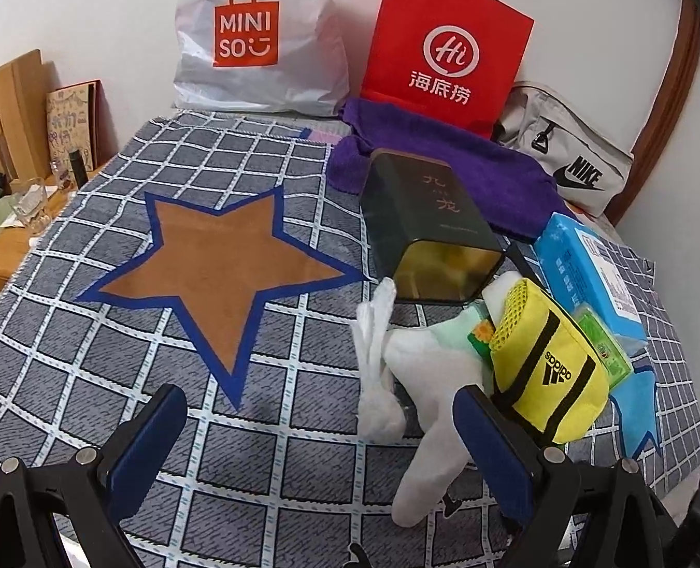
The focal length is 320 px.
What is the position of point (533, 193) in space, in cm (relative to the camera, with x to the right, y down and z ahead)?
(29.5, -14.4, 43.2)

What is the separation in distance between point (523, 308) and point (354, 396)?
0.109 m

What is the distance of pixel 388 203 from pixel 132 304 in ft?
0.619

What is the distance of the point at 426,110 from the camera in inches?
17.35

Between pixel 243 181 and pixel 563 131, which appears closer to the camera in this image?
pixel 243 181

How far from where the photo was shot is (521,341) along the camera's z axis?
154 millimetres

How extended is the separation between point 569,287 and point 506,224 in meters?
0.099

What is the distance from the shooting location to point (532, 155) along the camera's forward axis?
46.2 centimetres

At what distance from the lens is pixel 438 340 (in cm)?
19.2

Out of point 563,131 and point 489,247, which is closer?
point 489,247

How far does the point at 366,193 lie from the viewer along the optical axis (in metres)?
0.276

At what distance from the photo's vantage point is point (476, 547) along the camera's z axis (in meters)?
0.127

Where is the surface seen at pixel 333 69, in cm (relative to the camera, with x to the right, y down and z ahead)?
(-1.5, -29.9, 37.0)

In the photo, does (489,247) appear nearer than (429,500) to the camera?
No

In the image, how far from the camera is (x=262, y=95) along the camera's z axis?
1.184ft

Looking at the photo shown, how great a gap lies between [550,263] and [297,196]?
0.910ft

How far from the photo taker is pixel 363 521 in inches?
5.11

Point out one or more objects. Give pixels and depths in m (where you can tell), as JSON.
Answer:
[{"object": "yellow pouch", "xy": [549, 382], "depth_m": 0.160}, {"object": "wooden nightstand", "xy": [10, 243]}, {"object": "red paper bag", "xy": [445, 46], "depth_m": 0.356}, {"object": "grey Nike bag", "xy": [570, 165], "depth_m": 0.450}, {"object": "Miniso bag", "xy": [254, 30], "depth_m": 0.278}, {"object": "white socks", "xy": [435, 382], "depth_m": 0.150}]
